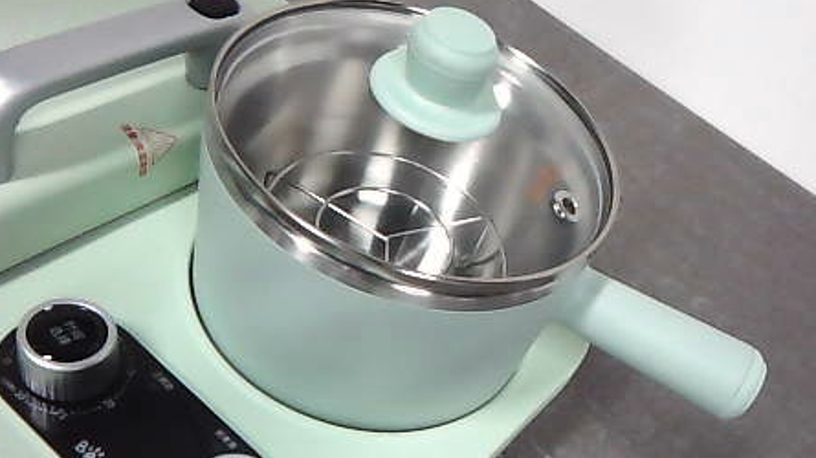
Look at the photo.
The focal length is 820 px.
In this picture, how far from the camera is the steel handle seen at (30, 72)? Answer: About 29 cm.
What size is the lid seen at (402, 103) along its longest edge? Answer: around 15 cm
